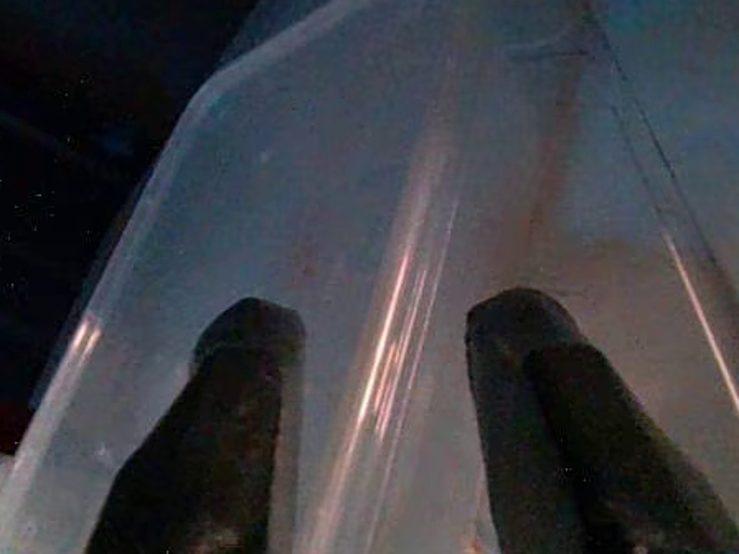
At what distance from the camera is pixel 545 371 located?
7.3 centimetres

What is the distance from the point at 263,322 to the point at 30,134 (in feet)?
3.095

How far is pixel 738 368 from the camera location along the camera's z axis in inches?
4.47

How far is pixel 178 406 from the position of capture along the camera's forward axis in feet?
0.234

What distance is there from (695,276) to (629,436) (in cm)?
7.4

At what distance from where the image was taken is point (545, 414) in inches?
2.72

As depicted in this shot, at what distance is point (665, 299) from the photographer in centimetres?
13.0

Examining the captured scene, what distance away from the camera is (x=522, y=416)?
0.244 ft

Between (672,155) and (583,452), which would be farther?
(672,155)

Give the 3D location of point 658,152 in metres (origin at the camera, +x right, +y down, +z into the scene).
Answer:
(0.063, -0.027, 0.148)

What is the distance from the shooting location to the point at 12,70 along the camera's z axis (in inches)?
34.14

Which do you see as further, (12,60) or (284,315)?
(12,60)

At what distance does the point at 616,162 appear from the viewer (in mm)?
155

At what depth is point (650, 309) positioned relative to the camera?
0.429ft

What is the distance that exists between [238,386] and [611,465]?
38 mm

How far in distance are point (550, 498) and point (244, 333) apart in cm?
4.2

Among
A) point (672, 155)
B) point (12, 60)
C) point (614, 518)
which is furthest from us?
point (12, 60)

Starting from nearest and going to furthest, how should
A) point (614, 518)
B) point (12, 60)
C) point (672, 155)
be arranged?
point (614, 518) → point (672, 155) → point (12, 60)

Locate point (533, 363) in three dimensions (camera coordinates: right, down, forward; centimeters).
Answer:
(1.8, 1.0, 7.6)

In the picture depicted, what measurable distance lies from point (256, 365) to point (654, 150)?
0.112 m

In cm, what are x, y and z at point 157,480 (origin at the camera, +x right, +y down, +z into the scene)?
(-2.0, 1.9, 6.2)

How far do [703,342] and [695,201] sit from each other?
31 mm
